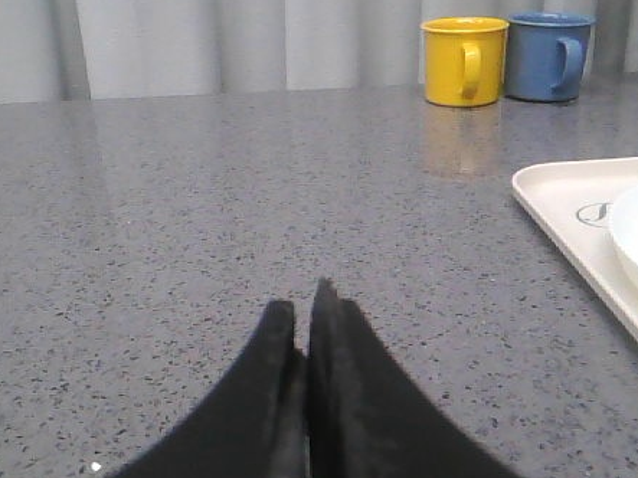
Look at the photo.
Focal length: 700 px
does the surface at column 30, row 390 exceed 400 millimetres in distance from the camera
No
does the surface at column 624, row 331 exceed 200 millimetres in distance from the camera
Yes
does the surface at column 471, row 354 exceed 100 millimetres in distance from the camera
Yes
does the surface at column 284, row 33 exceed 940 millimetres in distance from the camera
No
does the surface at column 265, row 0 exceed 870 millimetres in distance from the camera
No
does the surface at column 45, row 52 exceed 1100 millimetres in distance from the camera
No
